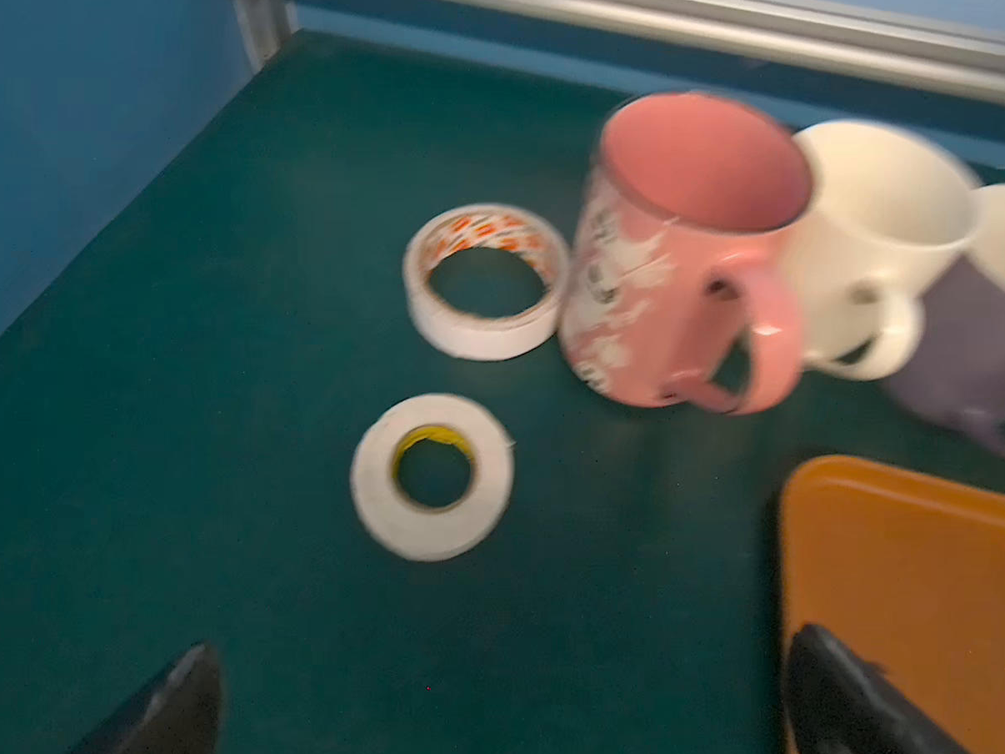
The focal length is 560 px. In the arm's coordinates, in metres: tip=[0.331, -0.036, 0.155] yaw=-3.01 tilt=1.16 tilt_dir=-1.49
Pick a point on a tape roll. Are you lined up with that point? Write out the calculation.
Tape roll: pixel (372, 486)
Spot straight below the gripper: (462, 737)
Gap right in the image ≈ -0.043 m
Gap up in the image ≈ 0.086 m
Image right, in the arm's axes = (cos(yaw), sin(yaw)) = (cos(-3.01), sin(-3.01)) = (-0.991, -0.131)
Image up, in the arm's axes = (-sin(yaw), cos(yaw)) = (0.131, -0.991)
Move = gap right * image right + gap up * image up = -0.043 * (-0.991, -0.131) + 0.086 * (0.131, -0.991) = (0.054, -0.080) m
Target = tip + move = (0.331, -0.036) + (0.054, -0.080) = (0.385, -0.116) m
Length of the move = sqrt(0.054^2 + (-0.080)^2) = 0.097 m
Lined up (within 0.02 m)? 0.097 >= 0.02, so no
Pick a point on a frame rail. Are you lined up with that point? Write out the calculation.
Frame rail: pixel (664, 2)
Spot straight below the gripper: (462, 737)
Gap right in the image ≈ 0.123 m
Gap up in the image ≈ 0.389 m
Image right, in the arm's axes = (cos(yaw), sin(yaw)) = (cos(-3.01), sin(-3.01)) = (-0.991, -0.131)
Image up, in the arm's axes = (-sin(yaw), cos(yaw)) = (0.131, -0.991)
Move = gap right * image right + gap up * image up = 0.123 * (-0.991, -0.131) + 0.389 * (0.131, -0.991) = (-0.071, -0.402) m
Target = tip + move = (0.331, -0.036) + (-0.071, -0.402) = (0.260, -0.438) m
Length of the move = sqrt((-0.071)^2 + (-0.402)^2) = 0.408 m
Lined up (within 0.02 m)? 0.408 >= 0.02, so no
